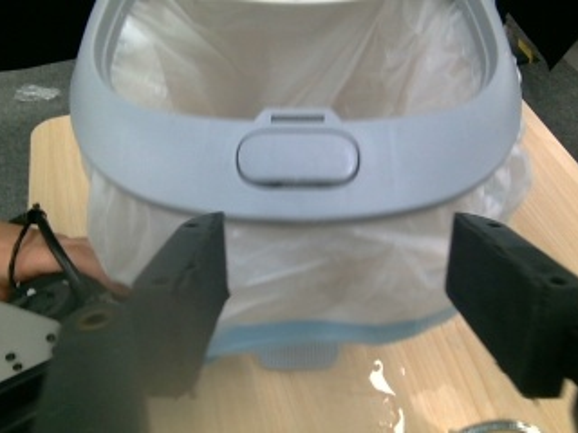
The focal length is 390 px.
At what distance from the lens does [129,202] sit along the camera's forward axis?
14.4 cm

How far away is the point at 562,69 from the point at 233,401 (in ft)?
5.82

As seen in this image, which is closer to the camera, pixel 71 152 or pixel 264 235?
pixel 264 235

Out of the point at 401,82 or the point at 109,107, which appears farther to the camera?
the point at 401,82

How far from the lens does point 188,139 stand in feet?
0.45

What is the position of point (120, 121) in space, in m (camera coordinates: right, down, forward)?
(-0.060, -0.034, 0.143)

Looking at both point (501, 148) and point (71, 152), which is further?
point (71, 152)

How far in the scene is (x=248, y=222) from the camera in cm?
13.2

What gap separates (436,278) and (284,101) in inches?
7.93

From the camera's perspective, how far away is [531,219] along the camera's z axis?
0.41 m

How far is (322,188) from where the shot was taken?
5.12 inches

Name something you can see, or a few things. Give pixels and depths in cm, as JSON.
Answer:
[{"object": "button", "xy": [297, 157], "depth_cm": 13.3}]

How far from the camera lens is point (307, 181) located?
130 mm

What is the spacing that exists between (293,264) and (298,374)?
22.0 cm

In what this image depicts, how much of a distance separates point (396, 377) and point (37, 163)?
1.461ft

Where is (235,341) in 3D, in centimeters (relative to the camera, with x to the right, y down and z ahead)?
(-2.6, 6.2, 19.6)

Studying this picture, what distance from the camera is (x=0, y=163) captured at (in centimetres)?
129.0

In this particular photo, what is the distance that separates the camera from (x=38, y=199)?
43.1 cm
